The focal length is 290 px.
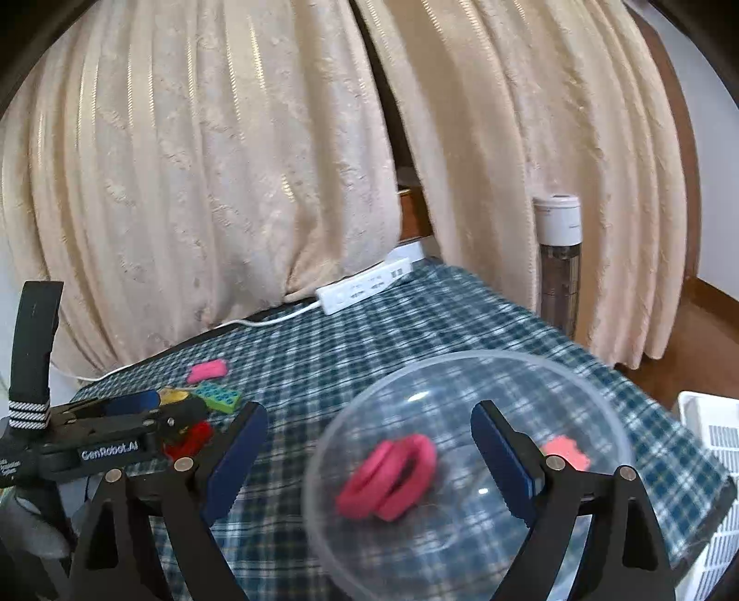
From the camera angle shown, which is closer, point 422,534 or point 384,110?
point 422,534

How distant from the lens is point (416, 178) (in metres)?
0.535

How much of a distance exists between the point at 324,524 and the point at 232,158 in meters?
0.520

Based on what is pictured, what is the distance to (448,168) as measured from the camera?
0.513 metres

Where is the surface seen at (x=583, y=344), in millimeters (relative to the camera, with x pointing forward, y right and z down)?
(743, 692, 65)

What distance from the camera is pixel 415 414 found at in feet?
0.816

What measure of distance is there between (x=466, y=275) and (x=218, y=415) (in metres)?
0.457

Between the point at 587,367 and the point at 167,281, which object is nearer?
the point at 587,367

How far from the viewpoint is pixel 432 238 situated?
60.8 cm

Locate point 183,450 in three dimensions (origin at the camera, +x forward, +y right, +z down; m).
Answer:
(0.238, -0.206, 0.138)

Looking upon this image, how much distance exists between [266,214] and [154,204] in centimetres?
28.1

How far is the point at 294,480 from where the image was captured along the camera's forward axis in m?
0.211

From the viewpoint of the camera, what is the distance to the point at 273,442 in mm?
257

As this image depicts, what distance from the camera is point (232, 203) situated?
0.413 metres

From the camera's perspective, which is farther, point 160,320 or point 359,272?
point 160,320

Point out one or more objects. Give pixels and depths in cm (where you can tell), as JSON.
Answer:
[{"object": "clear plastic bowl", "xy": [467, 370]}, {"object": "red hair band", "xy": [390, 472]}, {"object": "white slatted crate", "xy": [723, 438]}, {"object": "tower fan", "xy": [559, 259], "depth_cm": 49.9}]

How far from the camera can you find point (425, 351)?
0.325 metres

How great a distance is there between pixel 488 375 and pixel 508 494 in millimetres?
193
